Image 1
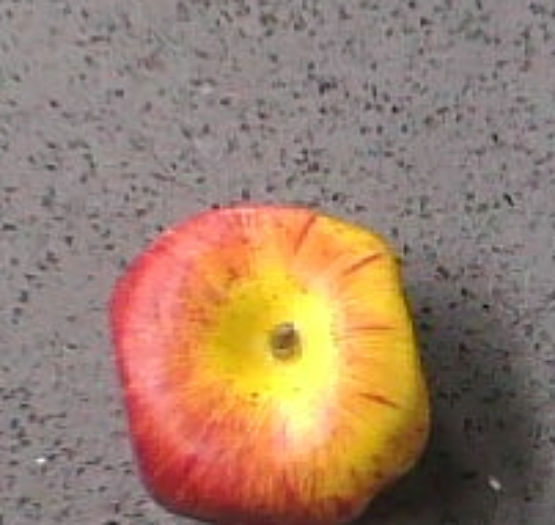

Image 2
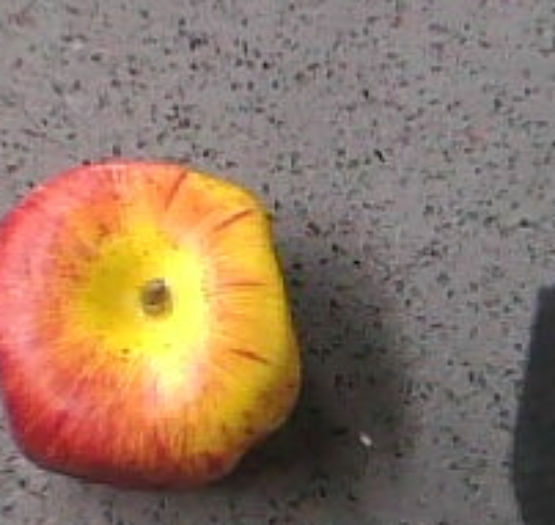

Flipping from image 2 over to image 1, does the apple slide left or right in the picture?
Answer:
Right
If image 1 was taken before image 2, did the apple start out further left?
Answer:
No
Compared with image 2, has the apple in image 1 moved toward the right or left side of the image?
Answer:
Right
